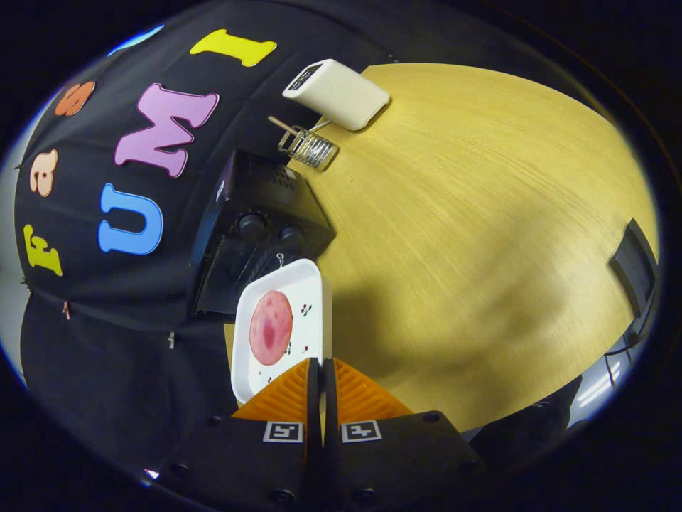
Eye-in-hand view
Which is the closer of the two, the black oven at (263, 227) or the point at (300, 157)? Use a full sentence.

Of the black oven at (263, 227) and the point at (300, 157), the one in front from the camera's view is the black oven at (263, 227).

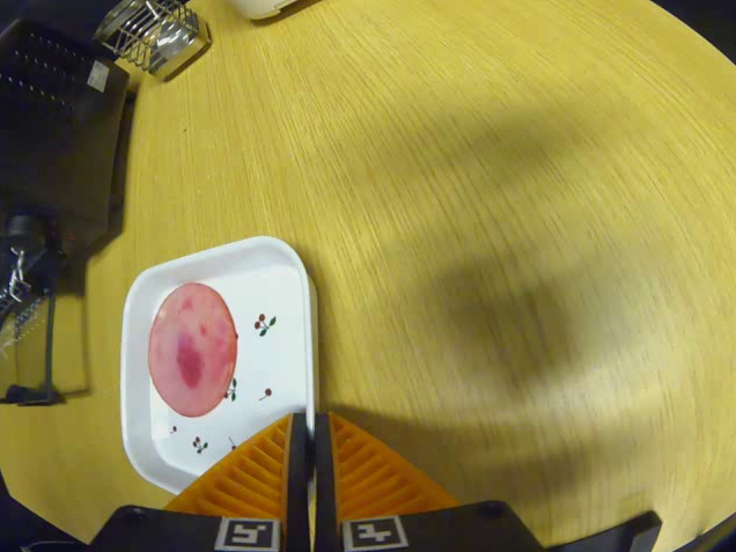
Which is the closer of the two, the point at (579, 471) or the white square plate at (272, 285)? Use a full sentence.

Of the point at (579, 471) and the white square plate at (272, 285), the one in front from the camera's view is the point at (579, 471).

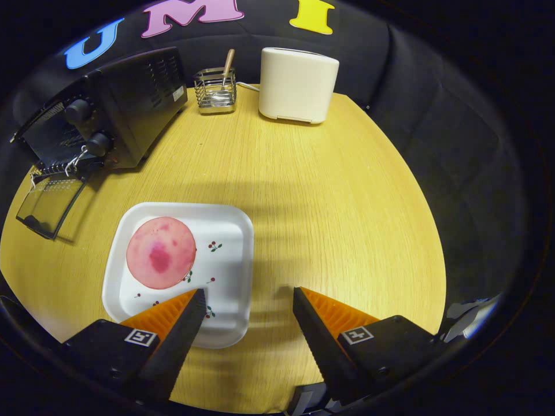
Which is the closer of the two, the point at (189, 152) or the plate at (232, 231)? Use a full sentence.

Of the point at (189, 152) and the plate at (232, 231), the one in front from the camera's view is the plate at (232, 231).

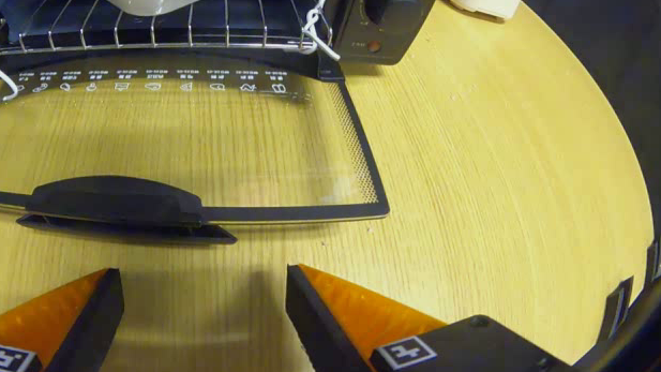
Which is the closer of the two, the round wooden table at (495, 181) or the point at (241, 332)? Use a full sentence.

Of the round wooden table at (495, 181) and the point at (241, 332), the one in front from the camera's view is the point at (241, 332).

